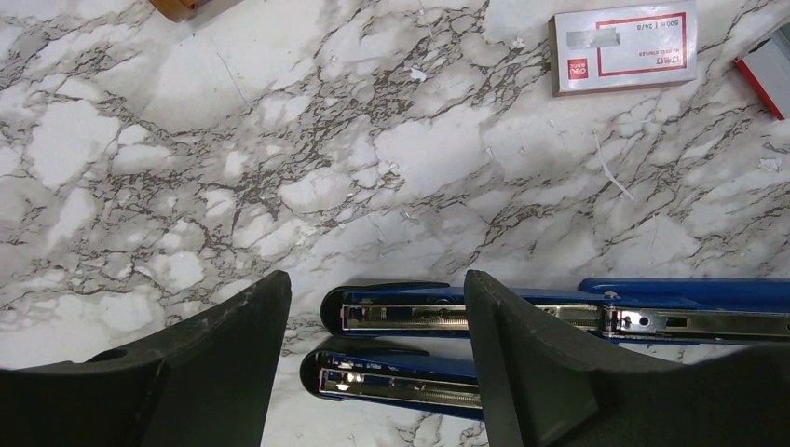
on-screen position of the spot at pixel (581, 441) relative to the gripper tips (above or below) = Below
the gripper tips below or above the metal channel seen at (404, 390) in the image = Above
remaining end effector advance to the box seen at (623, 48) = 11.5 centimeters
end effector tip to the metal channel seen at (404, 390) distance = 8.4 centimeters
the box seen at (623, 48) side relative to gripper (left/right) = Right
